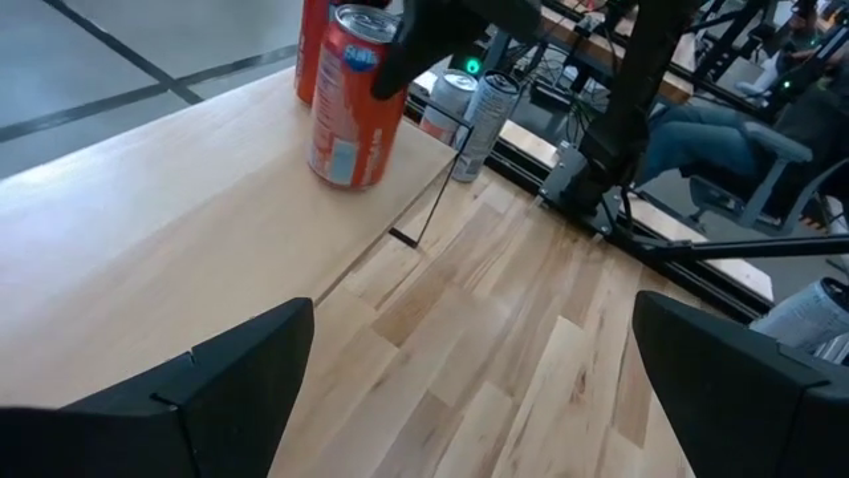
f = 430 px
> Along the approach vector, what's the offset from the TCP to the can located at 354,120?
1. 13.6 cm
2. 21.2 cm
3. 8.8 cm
2
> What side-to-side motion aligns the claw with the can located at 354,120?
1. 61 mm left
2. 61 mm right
1
